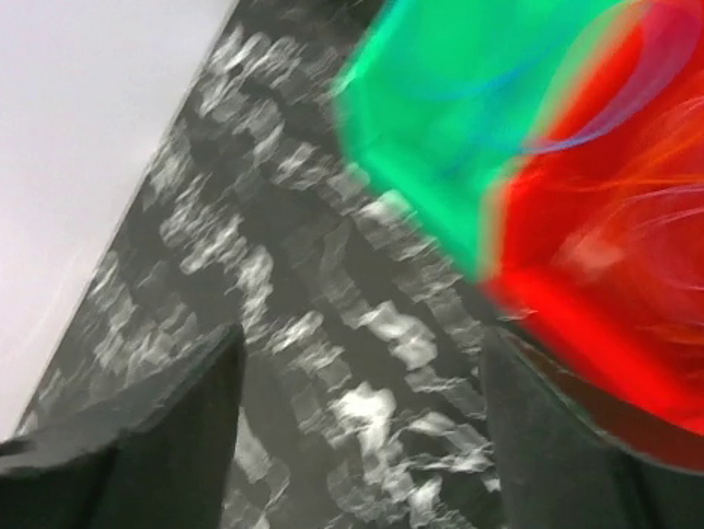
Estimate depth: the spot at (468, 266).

About 13.4 inches

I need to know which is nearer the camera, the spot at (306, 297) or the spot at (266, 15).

The spot at (306, 297)

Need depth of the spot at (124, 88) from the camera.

About 20.7 inches

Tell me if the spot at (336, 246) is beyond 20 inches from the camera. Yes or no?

No

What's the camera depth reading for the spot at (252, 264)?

About 18.0 inches

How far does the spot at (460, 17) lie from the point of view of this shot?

About 12.5 inches

